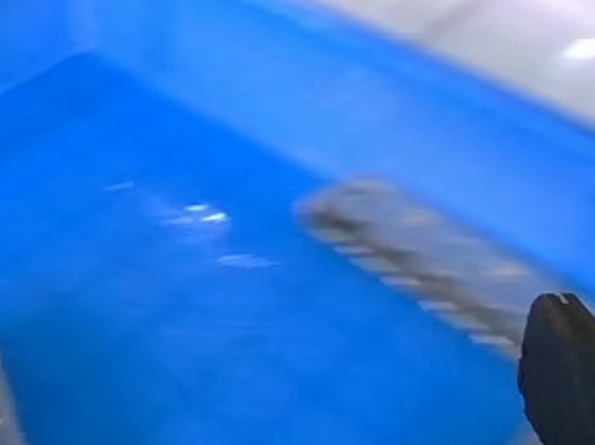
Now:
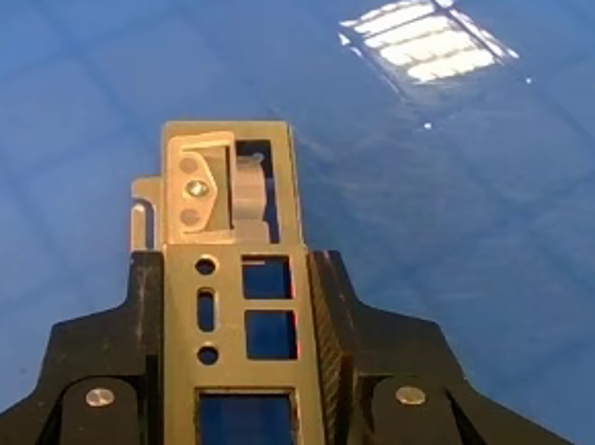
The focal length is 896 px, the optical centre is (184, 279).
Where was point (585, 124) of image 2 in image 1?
[169, 277]
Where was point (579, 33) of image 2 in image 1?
[164, 218]
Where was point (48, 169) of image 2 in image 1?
out of view
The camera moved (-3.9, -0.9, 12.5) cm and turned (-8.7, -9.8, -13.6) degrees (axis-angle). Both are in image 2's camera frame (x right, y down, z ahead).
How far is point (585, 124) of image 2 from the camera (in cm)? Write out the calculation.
Same point in image 1: (169, 277)
Lens distortion: small
Without the rotation = (169, 277) rotated by (8.7, 9.8, 13.6) degrees = (340, 155)
Shift in x = 340 - 585 = -245 px
Pixels from centre = 340 - 184 = 156 px
Depth = (focal length * move right - pixels from centre * move ahead) / shift = (896 * (-3.9) - 156 * 12.5) / (-245) = (-3494.4 - 1950) / (-245) = -5444.4 / (-245) = 22.2 cm
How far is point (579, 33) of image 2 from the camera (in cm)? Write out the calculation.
Same point in image 1: (164, 218)
Lens distortion: small
Without the rotation = (164, 218) rotated by (8.7, 9.8, 13.6) degrees = (350, 94)
Shift in x = 350 - 579 = -229 px
Pixels from centre = 350 - 184 = 166 px
Depth = (focal length * move right - pixels from centre * move ahead) / shift = (896 * (-3.9) - 166 * 12.5) / (-229) = (-3494.4 - 2075) / (-229) = -5569.4 / (-229) = 24.3 cm
